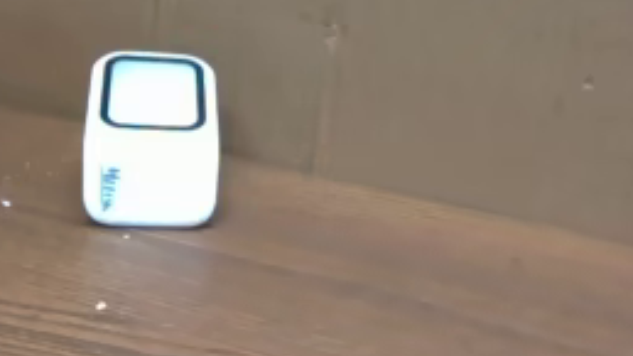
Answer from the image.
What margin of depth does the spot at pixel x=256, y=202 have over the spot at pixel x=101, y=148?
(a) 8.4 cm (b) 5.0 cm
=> a
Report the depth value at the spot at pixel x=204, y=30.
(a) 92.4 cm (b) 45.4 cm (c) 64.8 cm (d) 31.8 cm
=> c
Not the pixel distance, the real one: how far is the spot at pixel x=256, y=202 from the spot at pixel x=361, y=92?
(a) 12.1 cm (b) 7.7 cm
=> a
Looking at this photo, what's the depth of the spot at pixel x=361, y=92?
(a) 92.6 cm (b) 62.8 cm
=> b
